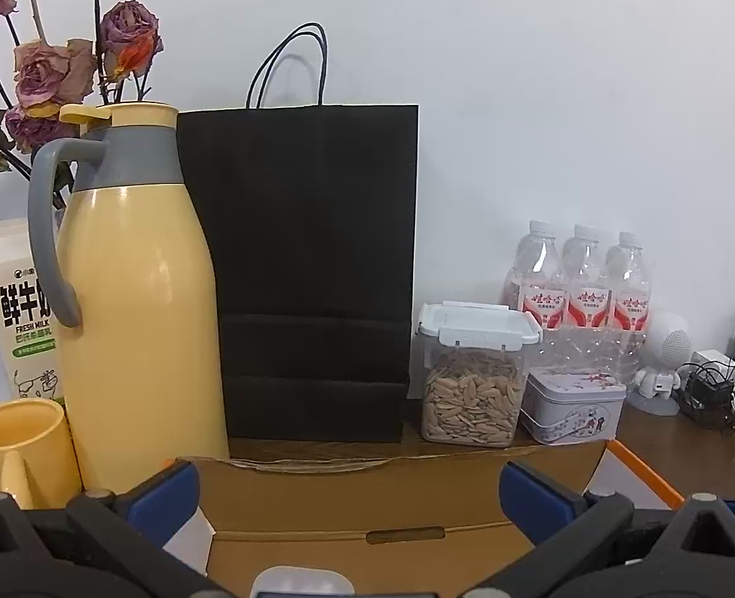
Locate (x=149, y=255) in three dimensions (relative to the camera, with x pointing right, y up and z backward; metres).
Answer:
(-0.150, 0.033, -0.302)

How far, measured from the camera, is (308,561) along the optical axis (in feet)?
0.93

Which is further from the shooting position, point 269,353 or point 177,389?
point 269,353

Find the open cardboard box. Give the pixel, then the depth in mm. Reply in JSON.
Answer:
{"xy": [398, 495], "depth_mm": 309}

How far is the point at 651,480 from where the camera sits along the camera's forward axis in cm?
26.6

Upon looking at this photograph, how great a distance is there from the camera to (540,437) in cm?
46.0

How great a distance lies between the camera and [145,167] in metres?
0.30

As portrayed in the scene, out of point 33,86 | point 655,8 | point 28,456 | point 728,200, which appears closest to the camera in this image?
point 28,456

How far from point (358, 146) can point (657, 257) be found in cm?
43.8

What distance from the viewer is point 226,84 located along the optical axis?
0.50m

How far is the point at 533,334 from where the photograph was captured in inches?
16.71

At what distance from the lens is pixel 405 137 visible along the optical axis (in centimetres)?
40.5

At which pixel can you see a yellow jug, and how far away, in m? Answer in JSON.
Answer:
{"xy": [133, 318], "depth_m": 0.297}

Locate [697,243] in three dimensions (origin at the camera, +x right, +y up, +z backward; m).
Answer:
(0.477, 0.093, -0.560)

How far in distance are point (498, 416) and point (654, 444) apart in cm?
20.8

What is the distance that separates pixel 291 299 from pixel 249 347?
63mm

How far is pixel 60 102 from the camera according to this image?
0.31 meters

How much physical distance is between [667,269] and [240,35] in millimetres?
633

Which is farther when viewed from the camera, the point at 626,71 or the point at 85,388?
the point at 626,71
